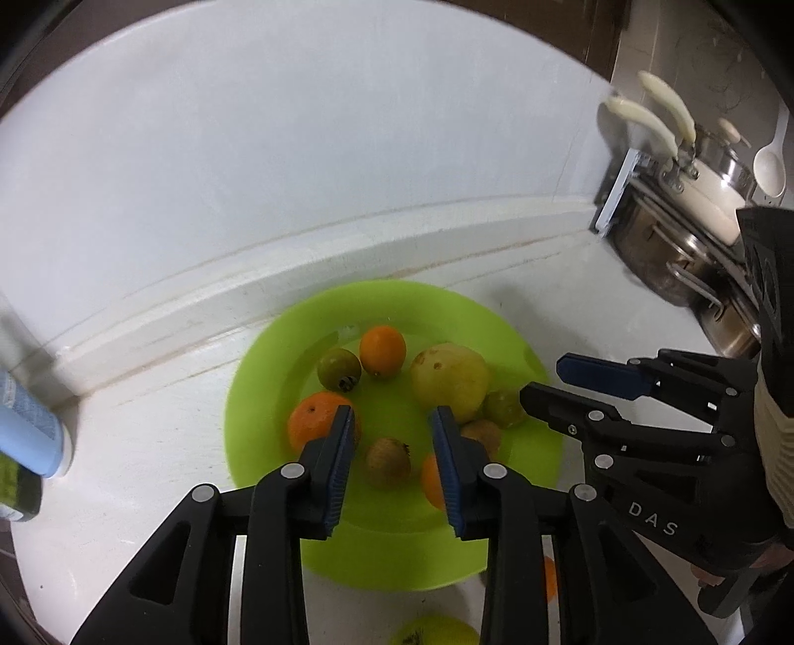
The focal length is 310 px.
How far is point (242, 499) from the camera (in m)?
0.061
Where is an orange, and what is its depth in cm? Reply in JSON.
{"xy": [381, 350], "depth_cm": 19.6}
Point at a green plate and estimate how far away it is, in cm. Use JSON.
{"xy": [392, 543], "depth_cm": 13.9}
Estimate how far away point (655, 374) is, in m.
0.114
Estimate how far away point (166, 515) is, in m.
0.135
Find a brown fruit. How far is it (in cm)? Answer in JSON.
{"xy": [387, 460], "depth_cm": 15.2}
